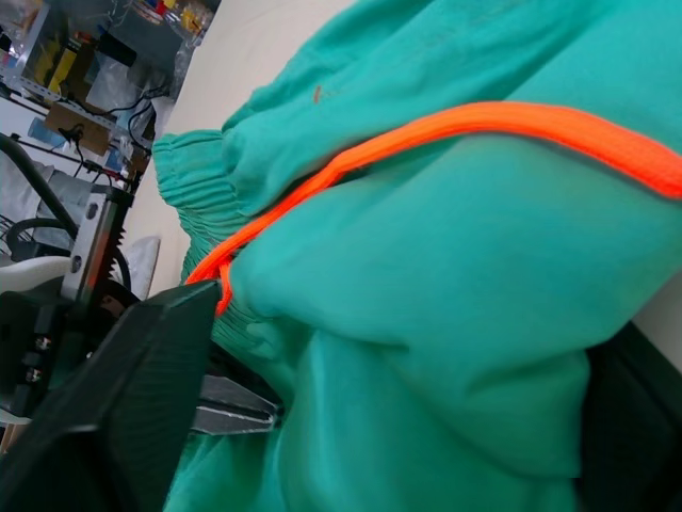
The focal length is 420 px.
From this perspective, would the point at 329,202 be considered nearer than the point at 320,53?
Yes

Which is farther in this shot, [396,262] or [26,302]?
[26,302]

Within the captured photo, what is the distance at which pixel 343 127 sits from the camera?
4.24 inches

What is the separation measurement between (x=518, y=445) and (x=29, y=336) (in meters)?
0.16

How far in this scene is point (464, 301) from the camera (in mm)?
66

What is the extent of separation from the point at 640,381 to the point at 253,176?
10.5cm

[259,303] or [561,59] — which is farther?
[259,303]

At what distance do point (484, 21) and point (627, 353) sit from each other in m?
0.07

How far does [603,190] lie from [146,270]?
406 millimetres

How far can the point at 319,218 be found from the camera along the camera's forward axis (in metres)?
0.10

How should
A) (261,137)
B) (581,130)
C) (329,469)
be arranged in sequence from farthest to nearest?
1. (261,137)
2. (329,469)
3. (581,130)

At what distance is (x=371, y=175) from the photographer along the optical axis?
0.318 ft

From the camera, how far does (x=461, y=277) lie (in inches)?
2.63

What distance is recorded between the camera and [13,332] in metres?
0.14

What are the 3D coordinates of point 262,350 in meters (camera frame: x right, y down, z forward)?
(-0.025, 0.031, 0.133)

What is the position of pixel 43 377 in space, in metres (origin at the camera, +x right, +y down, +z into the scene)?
(-0.104, 0.043, 0.144)

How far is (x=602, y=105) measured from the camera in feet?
0.21

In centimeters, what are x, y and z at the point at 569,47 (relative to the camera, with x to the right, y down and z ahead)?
(4.0, -3.6, 7.1)

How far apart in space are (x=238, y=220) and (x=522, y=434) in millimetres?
114

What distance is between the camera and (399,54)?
10.2cm

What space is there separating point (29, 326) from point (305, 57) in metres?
0.14

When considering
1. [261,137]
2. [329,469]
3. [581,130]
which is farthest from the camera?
[261,137]

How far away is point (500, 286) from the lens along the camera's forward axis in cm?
6.5
